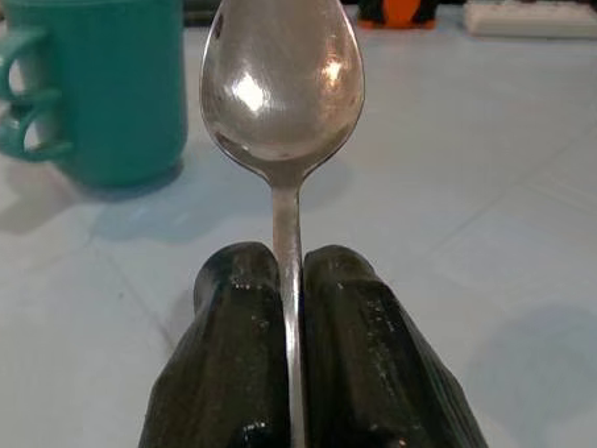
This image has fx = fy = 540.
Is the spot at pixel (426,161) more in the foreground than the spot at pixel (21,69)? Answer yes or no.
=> no
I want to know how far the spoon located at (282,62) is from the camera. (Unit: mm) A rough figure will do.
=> 127 mm
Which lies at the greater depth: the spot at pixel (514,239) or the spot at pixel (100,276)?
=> the spot at pixel (514,239)
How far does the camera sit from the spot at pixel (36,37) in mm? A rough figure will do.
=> 206 mm
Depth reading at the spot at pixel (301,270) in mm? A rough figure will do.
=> 103 mm
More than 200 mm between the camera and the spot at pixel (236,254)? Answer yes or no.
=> no
